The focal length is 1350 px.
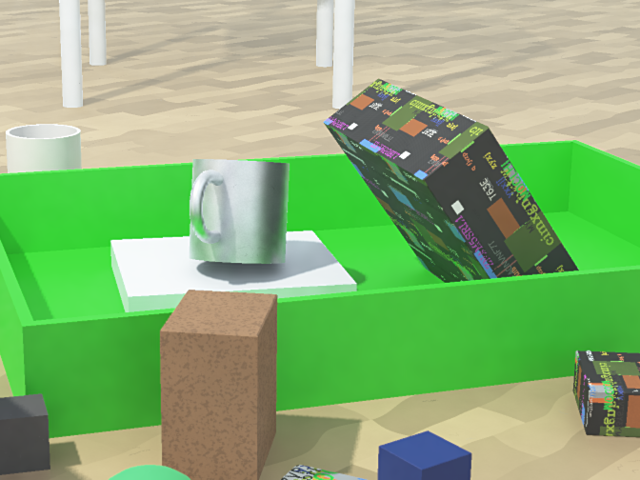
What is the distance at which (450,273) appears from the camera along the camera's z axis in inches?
42.76

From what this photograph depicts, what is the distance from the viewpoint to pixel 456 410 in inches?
34.88

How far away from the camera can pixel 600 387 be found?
0.85 metres

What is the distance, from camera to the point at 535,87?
2.11m

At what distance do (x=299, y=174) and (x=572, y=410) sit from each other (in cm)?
45.2

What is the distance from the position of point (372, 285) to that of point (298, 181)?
178 mm

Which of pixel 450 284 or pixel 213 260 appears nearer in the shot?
pixel 450 284

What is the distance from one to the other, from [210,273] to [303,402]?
8.59 inches

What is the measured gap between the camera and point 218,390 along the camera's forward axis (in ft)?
2.50

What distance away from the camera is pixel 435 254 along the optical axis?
1.08m

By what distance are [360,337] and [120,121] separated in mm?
979

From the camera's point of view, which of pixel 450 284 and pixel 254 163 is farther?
pixel 254 163

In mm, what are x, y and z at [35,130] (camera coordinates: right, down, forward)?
(-273, -105, 1292)

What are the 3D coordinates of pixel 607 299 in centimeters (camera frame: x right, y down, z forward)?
(20.0, 4.1, 94.1)

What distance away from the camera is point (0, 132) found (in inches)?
67.28

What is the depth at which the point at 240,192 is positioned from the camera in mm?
1037

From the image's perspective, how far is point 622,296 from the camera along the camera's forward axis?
3.098 ft

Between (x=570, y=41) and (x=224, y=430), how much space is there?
2.00 meters

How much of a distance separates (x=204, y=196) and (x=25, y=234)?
227mm

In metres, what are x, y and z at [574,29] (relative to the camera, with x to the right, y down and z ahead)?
(0.530, -0.439, 2.813)
